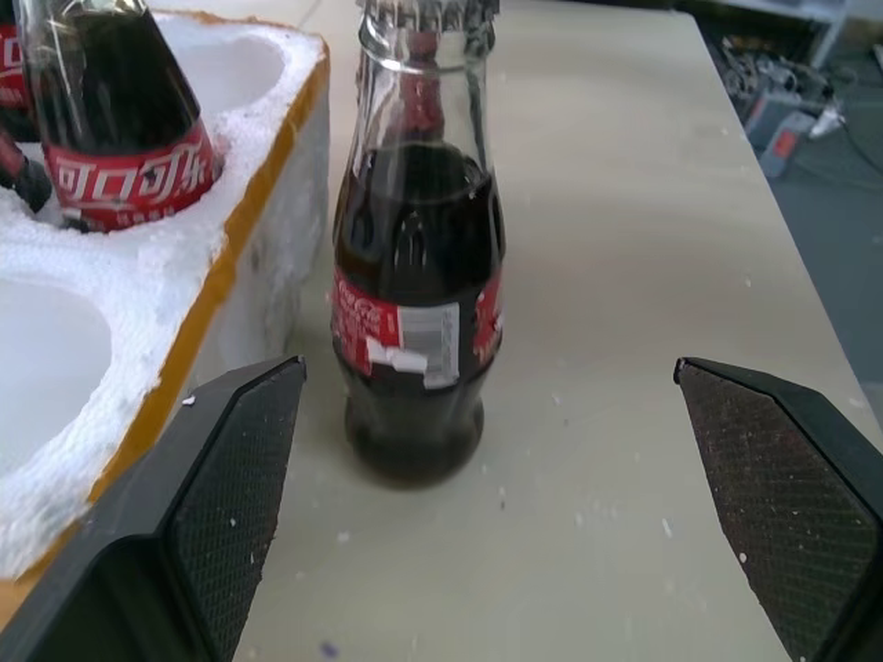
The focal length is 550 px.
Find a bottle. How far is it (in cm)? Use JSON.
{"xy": [418, 221], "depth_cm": 13.8}
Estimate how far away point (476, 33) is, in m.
0.121
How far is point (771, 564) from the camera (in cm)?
7.3
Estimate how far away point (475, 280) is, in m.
0.151
